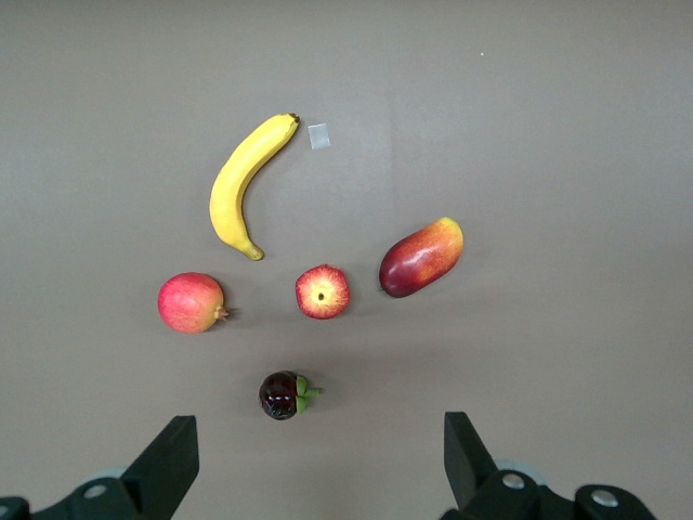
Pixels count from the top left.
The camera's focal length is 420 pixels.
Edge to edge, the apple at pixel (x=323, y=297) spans 6.4 cm.
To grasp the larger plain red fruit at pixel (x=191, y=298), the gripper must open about 7.8 cm.
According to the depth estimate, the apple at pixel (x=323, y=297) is 50.3 cm from the camera.
